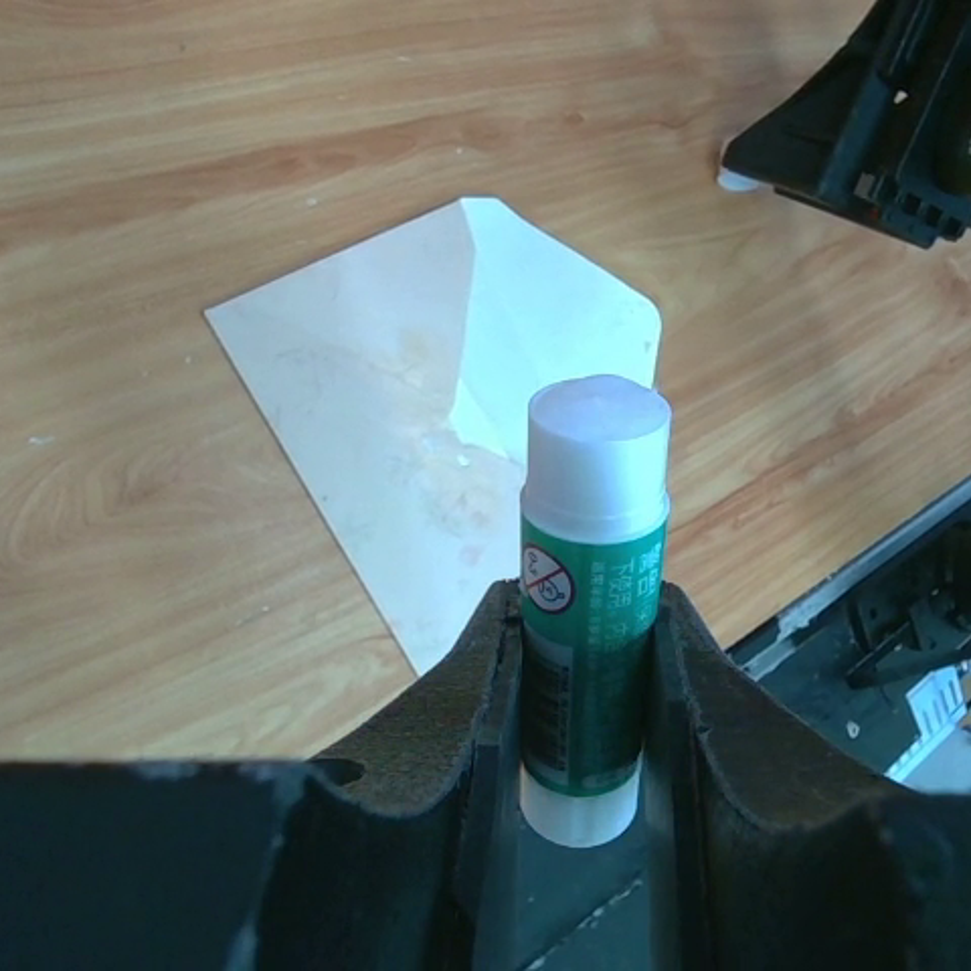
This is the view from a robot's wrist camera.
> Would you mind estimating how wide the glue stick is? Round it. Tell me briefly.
Somewhere near 2 cm.
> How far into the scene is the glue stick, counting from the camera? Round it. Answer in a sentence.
It's 10 cm away.
